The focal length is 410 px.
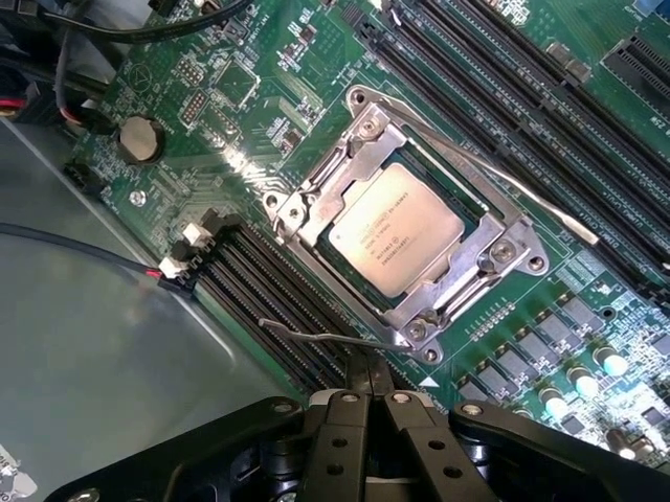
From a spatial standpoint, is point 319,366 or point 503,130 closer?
point 503,130

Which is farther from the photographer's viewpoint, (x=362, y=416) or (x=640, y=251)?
(x=640, y=251)

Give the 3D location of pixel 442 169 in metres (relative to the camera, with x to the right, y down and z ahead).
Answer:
(0.039, -0.031, 0.151)

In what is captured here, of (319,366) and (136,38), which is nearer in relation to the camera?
(136,38)

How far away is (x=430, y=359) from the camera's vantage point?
174 mm

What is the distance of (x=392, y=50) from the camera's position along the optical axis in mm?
153

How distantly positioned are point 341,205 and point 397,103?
4.5cm

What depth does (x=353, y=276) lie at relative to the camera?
0.567 ft

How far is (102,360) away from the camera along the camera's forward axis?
14.9 cm

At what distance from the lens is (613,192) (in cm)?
14.4

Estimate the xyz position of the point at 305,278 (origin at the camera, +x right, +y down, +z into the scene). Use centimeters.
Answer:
(-1.3, 1.0, 18.2)

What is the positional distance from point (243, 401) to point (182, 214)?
8.9cm

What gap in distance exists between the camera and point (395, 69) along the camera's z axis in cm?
15.5

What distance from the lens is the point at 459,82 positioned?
0.150m

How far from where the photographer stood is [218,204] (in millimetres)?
187

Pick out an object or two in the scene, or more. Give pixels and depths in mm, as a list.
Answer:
- cpu [396,227]: 160 mm
- retention lever [314,337]: 184 mm

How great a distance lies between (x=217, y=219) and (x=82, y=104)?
0.084m

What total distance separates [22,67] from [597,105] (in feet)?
0.841
